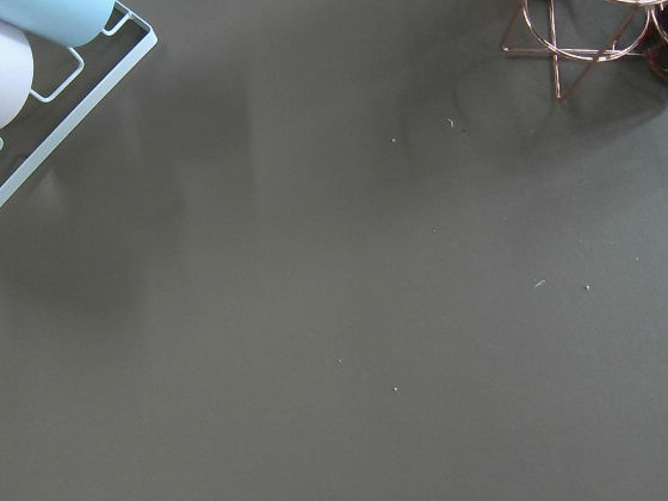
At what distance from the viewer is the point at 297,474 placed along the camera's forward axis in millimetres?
370

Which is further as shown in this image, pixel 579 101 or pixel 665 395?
pixel 579 101

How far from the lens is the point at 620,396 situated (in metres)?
0.381

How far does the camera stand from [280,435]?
376mm

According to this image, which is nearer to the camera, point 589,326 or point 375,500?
point 375,500

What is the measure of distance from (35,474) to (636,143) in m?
0.491

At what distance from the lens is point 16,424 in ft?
1.240

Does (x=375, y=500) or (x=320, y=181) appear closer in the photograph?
(x=375, y=500)

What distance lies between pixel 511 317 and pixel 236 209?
0.697 ft

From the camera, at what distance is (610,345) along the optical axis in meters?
0.389

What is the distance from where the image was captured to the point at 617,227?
0.408m

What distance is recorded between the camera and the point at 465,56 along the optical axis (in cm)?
43.9

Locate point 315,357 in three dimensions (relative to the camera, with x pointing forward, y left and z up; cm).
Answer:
(38.8, 1.3, -7.5)

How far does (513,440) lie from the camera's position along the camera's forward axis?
375 mm

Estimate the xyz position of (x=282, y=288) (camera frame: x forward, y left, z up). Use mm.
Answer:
(399, 37, -27)

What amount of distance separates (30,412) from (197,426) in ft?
0.387

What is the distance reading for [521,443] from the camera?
1.229ft

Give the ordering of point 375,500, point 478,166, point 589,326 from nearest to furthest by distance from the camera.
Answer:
point 375,500, point 589,326, point 478,166

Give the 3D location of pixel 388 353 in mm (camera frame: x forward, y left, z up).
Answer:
(388, -38, -72)

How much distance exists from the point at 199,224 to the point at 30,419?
0.178m

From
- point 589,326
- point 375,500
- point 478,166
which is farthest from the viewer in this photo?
point 478,166

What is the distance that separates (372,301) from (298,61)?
199 mm

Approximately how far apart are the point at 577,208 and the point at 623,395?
0.438 ft
